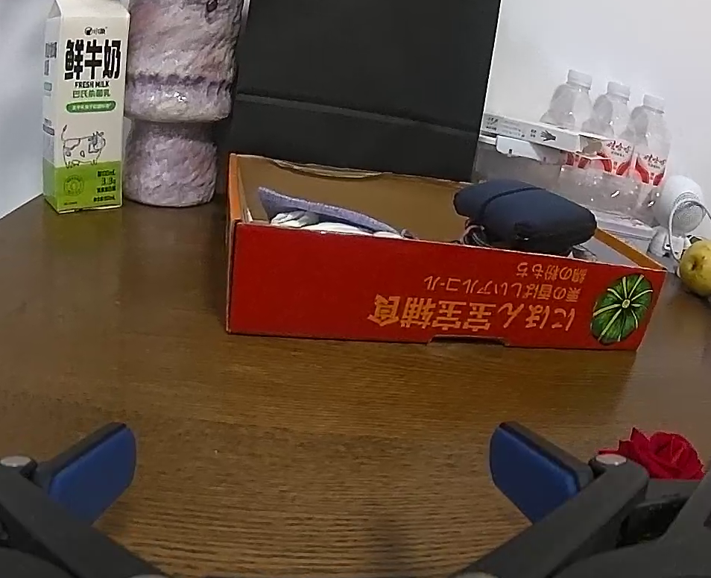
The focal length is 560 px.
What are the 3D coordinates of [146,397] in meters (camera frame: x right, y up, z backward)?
(-0.103, -0.054, -0.259)

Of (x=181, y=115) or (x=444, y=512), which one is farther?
(x=181, y=115)

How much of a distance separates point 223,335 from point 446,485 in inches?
6.40

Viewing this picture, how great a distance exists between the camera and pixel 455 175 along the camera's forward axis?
569mm

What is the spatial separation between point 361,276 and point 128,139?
366 millimetres

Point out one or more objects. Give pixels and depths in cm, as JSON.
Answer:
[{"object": "red box", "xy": [436, 308], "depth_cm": 35.0}]

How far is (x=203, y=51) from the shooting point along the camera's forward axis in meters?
0.497

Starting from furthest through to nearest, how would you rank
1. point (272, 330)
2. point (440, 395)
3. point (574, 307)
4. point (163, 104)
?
1. point (163, 104)
2. point (574, 307)
3. point (272, 330)
4. point (440, 395)

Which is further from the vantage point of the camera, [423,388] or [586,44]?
[586,44]

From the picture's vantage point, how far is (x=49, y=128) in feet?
1.536

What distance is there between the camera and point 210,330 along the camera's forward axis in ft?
1.095

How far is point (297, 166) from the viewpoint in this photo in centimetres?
51.8

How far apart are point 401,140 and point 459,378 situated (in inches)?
11.96

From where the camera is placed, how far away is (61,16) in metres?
0.416

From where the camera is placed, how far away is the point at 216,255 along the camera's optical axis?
45.3cm

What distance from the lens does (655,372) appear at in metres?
0.380

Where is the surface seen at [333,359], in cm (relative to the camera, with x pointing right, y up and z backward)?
(-1.3, -4.1, -32.4)

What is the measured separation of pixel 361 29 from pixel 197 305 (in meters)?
0.329
